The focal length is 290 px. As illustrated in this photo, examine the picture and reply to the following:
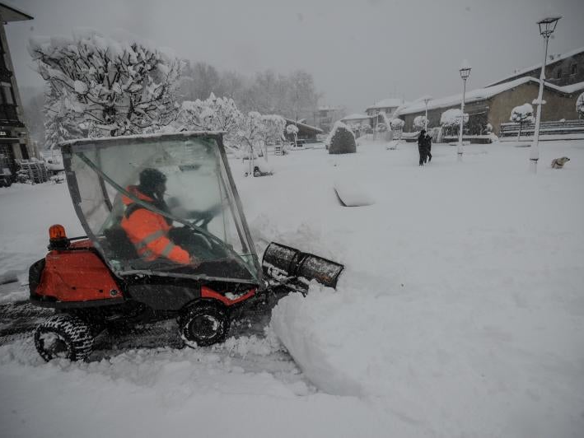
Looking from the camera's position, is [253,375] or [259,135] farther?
[259,135]

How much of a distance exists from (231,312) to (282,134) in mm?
28188

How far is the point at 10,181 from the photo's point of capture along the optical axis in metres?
19.1

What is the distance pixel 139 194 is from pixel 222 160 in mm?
876

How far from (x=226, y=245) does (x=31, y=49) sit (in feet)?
20.7

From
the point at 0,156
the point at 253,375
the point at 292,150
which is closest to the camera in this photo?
the point at 253,375

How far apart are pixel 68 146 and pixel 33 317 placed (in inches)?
117

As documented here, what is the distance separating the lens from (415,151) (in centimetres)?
2023

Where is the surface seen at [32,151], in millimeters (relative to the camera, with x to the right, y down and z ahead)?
(-19317, -5066, 21972)

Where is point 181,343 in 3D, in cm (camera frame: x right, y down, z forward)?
(-125, 142, 329)

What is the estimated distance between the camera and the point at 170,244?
293 centimetres

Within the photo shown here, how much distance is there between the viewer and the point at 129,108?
6737mm

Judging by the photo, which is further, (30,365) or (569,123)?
(569,123)

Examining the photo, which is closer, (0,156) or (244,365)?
(244,365)

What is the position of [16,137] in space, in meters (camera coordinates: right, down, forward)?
(-19.21, -5.71, 20.58)

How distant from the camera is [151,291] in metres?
2.98

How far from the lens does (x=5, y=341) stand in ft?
11.7

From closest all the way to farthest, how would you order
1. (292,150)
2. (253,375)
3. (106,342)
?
1. (253,375)
2. (106,342)
3. (292,150)

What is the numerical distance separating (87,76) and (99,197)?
14.7 ft

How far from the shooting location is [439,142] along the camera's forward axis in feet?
87.9

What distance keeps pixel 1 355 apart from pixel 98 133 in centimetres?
709

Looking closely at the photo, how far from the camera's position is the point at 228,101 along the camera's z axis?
22666mm

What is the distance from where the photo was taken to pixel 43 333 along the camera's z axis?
301 centimetres
